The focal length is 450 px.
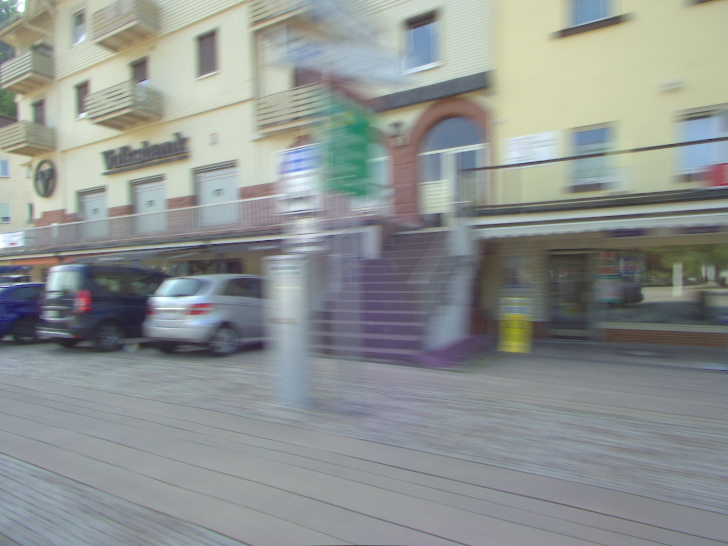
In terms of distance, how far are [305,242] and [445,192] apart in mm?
8345

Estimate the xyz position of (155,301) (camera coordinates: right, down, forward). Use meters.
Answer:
(-4.10, 0.54, 8.69)

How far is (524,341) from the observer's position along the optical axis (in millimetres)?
9541

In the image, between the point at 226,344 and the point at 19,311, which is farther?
the point at 19,311

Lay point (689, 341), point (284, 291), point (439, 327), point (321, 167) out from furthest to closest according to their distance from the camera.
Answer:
point (689, 341) > point (439, 327) > point (284, 291) > point (321, 167)

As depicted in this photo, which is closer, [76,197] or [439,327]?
[439,327]

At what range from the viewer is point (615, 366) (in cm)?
832

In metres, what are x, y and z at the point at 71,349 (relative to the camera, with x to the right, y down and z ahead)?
(-6.36, 1.59, 9.56)

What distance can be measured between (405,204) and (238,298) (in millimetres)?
6166

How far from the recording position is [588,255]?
11.1 metres

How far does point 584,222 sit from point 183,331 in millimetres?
8954

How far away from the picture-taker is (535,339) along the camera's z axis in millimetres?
11447

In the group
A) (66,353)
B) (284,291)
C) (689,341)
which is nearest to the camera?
(284,291)

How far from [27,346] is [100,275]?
2726 mm

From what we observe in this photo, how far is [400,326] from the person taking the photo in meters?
7.81

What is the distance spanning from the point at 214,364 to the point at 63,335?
12.2ft

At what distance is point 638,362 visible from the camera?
8.61 meters

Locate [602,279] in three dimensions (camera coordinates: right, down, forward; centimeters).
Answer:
(563, 14, 1067)

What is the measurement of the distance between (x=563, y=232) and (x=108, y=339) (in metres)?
9.49

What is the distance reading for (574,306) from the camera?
1174 cm

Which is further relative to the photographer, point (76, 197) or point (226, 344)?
point (76, 197)

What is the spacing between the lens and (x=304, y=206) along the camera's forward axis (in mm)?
5176

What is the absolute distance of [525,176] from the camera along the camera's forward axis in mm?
11594
